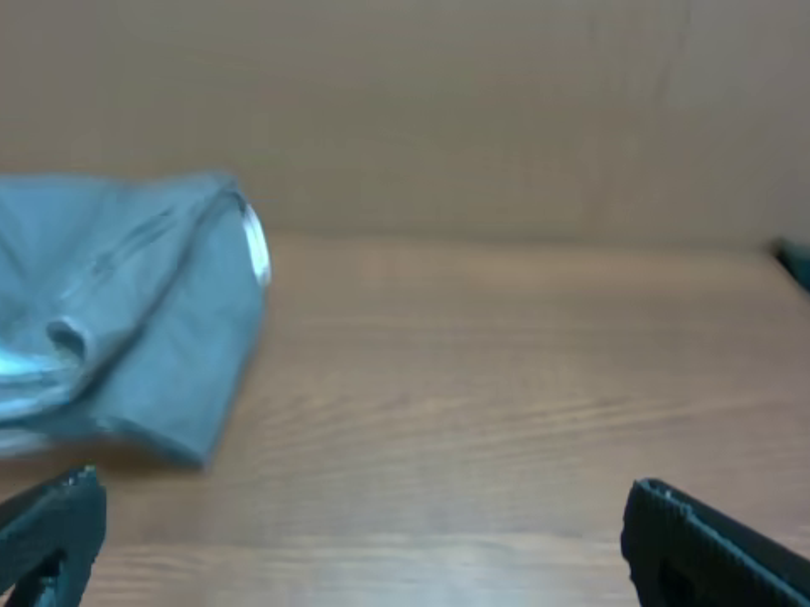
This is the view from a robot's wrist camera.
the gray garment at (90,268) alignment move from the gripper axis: 0.186 metres left, then 0.067 metres down
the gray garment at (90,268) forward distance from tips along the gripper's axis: 0.267 metres
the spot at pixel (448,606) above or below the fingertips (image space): below
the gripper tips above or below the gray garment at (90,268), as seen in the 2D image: below
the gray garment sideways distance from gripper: 0.186 metres left
